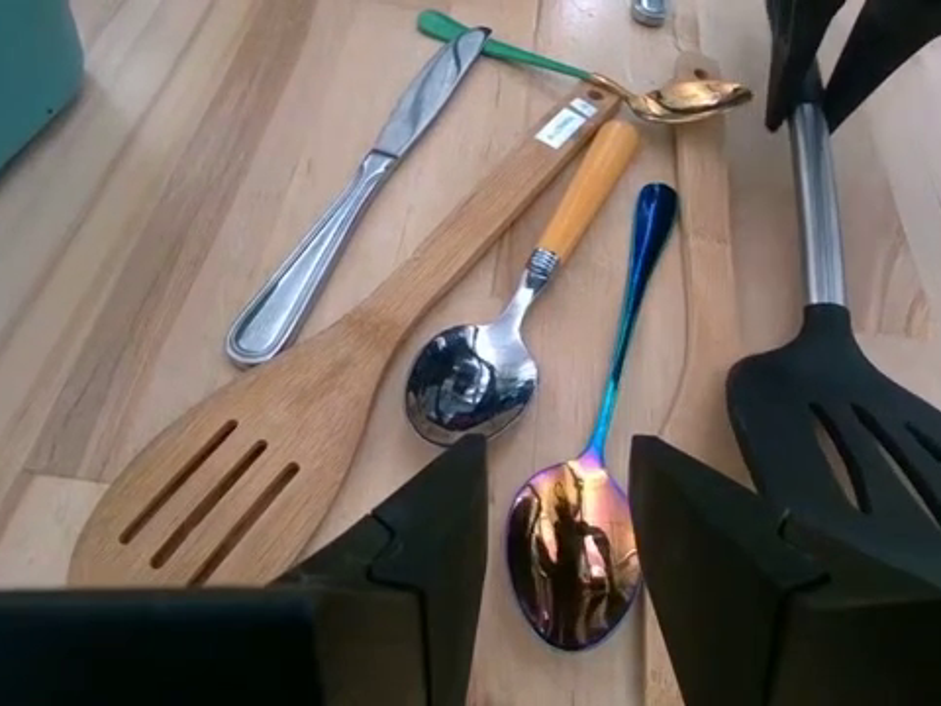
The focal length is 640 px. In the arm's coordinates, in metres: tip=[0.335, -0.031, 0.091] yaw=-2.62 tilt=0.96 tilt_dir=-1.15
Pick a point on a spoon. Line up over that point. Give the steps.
Spoon: pixel (573, 550)
Where the gripper would land: (496, 603)
Error right in the image: about 0.019 m
Error up in the image: about 0.010 m
Image right, in the arm's axes = (cos(yaw), sin(yaw)) = (cos(-2.62), sin(-2.62)) = (-0.867, -0.498)
Image up, in the arm's axes = (-sin(yaw), cos(yaw)) = (0.498, -0.867)
Move = error right * image right + error up * image up = 0.019 * (-0.867, -0.498) + 0.010 * (0.498, -0.867) = (-0.011, -0.018) m
New position = tip + move = (0.335, -0.031) + (-0.011, -0.018) = (0.324, -0.049) m
Distance to move = sqrt((-0.011)^2 + (-0.018)^2) = 0.021 m
Lined up already (within 0.02 m)? 0.021 >= 0.02, so no
